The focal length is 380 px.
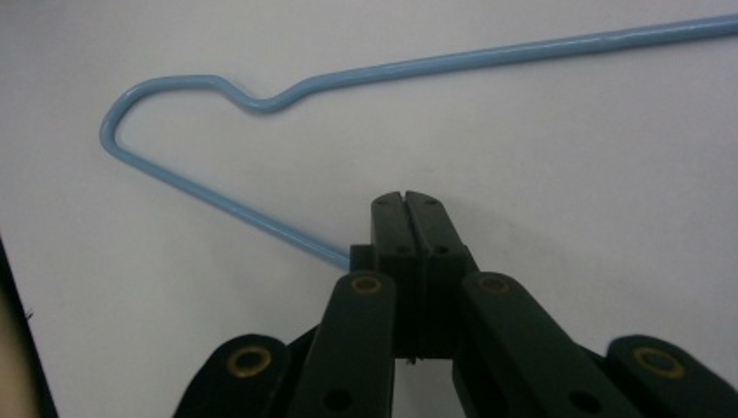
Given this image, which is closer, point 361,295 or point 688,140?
point 361,295

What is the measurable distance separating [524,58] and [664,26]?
0.037m

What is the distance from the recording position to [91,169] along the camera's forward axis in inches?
5.94

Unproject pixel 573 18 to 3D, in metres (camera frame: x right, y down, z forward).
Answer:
(0.061, -0.057, 0.112)

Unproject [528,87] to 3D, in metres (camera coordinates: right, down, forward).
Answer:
(0.047, -0.036, 0.111)

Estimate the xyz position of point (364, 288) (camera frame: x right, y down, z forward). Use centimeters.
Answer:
(-0.1, 1.4, 6.7)

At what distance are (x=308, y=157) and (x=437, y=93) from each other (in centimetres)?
4.6

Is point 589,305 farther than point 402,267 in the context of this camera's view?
Yes

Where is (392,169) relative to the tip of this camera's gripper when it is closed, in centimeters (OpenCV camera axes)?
(-0.1, -1.9, 0.5)

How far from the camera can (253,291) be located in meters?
0.122

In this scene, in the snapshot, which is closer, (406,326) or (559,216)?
(406,326)

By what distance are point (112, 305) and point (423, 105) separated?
13.0cm

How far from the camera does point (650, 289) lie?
9.3 cm

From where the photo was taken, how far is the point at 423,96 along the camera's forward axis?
119mm

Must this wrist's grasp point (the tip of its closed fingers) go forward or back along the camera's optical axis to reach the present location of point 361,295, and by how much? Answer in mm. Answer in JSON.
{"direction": "back", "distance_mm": 48}

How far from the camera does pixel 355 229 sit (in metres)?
0.117

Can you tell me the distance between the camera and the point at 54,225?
5.91 inches

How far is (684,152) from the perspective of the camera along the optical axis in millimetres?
97

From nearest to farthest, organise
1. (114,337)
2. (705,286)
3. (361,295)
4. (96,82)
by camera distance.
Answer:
(361,295) < (705,286) < (114,337) < (96,82)

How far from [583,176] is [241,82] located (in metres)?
0.118

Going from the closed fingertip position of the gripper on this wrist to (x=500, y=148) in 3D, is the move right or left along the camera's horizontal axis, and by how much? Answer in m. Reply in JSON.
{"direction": "right", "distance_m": 0.030}

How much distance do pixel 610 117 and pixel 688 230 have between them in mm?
35

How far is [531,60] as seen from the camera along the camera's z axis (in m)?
0.112

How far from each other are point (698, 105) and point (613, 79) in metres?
0.021

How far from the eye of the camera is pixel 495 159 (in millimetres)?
110

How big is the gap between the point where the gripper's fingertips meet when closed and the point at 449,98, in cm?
4.4

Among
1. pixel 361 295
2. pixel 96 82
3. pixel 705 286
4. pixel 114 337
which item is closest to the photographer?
pixel 361 295
